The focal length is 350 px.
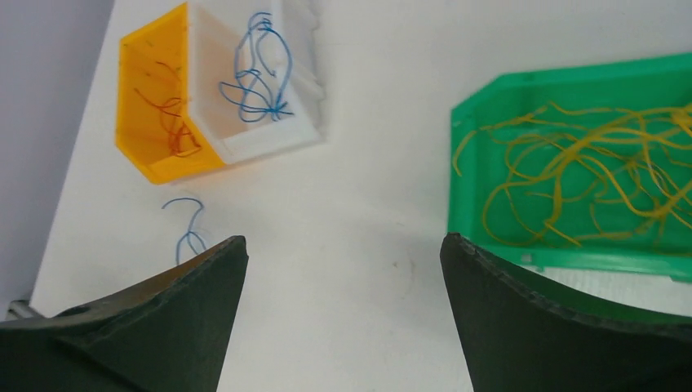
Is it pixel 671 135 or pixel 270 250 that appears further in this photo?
pixel 270 250

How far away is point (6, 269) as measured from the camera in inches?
23.25

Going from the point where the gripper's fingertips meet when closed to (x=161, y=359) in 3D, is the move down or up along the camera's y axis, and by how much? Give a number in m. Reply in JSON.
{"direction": "down", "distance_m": 0.019}

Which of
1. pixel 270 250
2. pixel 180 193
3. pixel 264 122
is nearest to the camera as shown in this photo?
pixel 270 250

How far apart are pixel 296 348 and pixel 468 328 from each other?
271 millimetres

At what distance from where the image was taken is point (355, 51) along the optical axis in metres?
0.372

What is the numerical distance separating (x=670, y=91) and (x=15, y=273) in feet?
2.880

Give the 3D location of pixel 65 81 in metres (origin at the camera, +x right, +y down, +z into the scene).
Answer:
(-0.495, -0.208, 0.614)

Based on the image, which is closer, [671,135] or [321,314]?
[671,135]

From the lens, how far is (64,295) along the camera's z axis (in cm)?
54.2

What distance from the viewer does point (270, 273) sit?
1.234ft

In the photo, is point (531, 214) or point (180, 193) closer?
point (531, 214)

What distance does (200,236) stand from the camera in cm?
43.0

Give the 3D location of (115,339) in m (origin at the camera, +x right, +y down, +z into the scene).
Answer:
(-0.043, 0.026, 0.065)

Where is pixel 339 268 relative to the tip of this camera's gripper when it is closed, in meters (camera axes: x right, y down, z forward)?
(-0.006, 0.049, 0.193)

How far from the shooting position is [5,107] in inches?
21.83

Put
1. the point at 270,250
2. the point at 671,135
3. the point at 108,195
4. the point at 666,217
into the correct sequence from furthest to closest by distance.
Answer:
the point at 108,195 → the point at 270,250 → the point at 666,217 → the point at 671,135

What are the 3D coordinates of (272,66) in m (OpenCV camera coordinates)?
(-0.088, -0.158, 0.418)

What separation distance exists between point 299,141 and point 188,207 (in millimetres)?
193

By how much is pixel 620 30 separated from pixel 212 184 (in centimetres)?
42.6

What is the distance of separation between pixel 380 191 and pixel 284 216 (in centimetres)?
11.1

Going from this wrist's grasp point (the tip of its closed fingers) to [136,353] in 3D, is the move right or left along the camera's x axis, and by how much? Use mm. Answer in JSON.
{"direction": "left", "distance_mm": 41}

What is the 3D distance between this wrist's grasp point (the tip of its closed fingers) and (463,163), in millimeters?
151

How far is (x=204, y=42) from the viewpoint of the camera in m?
0.381

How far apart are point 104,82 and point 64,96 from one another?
9.9 cm

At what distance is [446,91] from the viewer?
1.056 ft

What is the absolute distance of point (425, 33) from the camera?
0.340 meters
